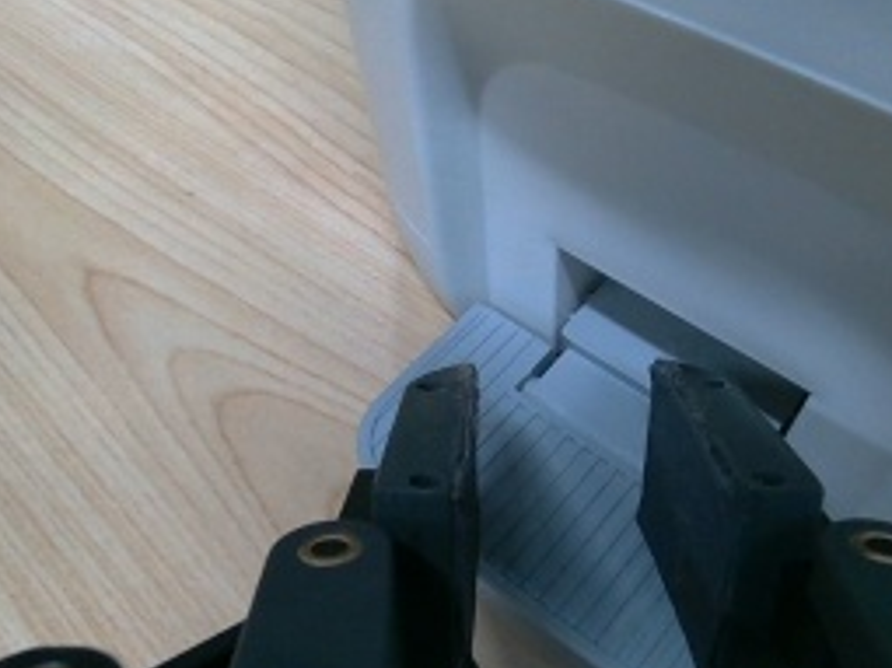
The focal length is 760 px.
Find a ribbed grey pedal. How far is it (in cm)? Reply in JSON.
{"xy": [568, 561], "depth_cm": 9.4}
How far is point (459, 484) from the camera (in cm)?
7.6
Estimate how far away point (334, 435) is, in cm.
13.2
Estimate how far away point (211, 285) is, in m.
0.152
